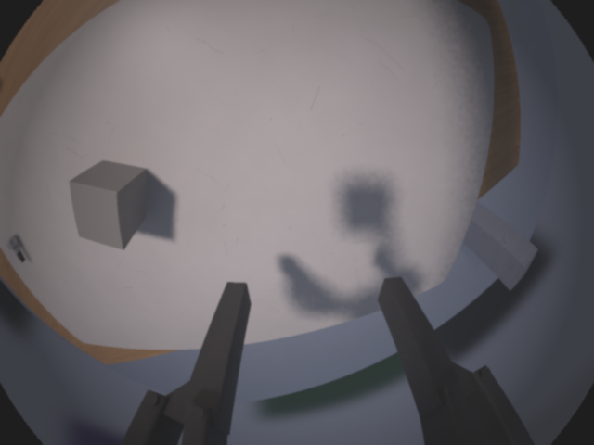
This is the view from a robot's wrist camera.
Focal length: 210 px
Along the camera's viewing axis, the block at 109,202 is 7cm out.
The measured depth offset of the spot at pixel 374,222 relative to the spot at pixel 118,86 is 9cm.
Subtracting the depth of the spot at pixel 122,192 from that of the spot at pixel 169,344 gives 13cm.
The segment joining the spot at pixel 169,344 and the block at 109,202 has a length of 23cm.
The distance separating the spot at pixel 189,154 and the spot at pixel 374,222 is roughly 14cm.
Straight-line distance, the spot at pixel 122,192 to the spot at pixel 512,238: 141cm.
